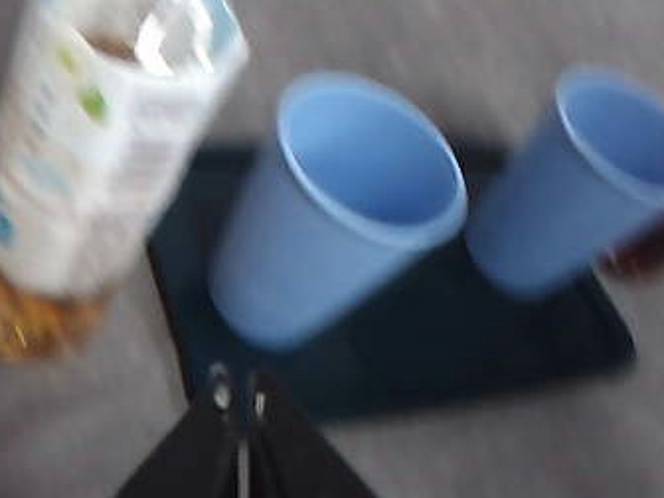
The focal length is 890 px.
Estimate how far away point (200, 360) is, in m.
0.394
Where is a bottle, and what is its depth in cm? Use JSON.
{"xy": [131, 46], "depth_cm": 25.2}
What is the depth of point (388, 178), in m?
0.397
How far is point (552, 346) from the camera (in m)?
0.485
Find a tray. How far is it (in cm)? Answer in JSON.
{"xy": [437, 340], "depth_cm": 45.7}
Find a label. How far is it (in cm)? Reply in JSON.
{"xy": [95, 135], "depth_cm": 26.3}
